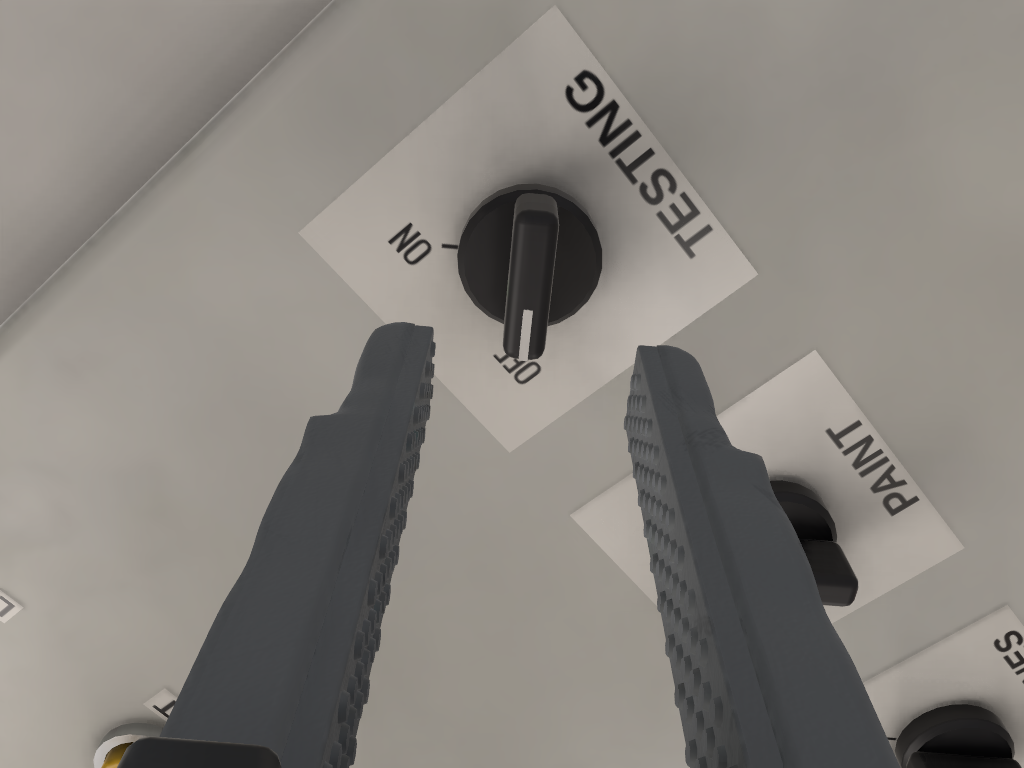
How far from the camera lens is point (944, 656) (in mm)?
286

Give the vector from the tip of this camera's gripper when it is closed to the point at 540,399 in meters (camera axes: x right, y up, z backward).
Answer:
(0.004, -0.006, -0.080)

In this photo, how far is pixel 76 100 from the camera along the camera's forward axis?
1.122 ft

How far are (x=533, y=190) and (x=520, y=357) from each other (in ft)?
0.132

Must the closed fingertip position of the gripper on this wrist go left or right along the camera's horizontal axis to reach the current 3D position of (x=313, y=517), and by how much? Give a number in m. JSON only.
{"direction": "left", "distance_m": 0.027}

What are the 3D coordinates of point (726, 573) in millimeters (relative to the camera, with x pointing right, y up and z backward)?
(25, -22, -105)

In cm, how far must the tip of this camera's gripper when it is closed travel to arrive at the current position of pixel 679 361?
2.8

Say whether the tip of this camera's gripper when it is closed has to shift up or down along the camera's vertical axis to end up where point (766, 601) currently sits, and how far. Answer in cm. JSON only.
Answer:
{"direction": "down", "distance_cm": 2.5}

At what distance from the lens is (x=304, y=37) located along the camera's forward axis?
21.1 cm

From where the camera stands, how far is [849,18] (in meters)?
0.205

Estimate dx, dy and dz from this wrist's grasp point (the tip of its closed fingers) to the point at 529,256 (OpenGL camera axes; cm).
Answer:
(0.0, 2.7, -3.3)

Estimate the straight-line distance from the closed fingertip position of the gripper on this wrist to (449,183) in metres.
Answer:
0.075

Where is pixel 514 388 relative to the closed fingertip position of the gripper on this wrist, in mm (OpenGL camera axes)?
(-3, -3, -78)

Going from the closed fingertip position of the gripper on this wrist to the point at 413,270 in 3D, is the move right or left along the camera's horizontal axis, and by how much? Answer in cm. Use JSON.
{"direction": "left", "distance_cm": 2.9}

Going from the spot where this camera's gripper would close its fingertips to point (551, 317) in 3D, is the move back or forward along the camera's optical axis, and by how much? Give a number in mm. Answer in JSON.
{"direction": "forward", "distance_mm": 60}

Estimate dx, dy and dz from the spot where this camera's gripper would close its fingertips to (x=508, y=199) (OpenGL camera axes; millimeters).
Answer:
(-4, 42, -48)

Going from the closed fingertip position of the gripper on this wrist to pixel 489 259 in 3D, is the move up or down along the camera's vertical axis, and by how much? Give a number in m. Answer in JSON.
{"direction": "up", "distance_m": 0.029}

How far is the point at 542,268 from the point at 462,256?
28 millimetres

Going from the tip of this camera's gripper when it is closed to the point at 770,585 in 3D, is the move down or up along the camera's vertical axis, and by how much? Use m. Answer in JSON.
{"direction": "down", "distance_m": 0.024}

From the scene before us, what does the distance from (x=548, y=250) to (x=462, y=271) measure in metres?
0.031
